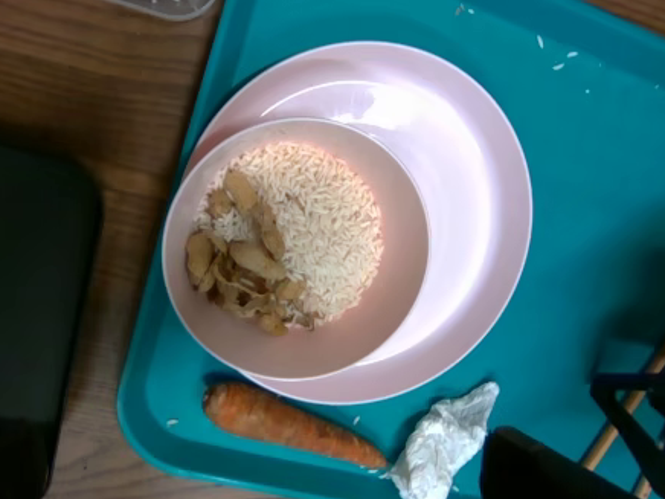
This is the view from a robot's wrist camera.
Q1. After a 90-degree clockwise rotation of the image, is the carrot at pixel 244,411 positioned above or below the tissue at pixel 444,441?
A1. above

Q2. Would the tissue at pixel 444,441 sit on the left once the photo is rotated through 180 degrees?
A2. yes

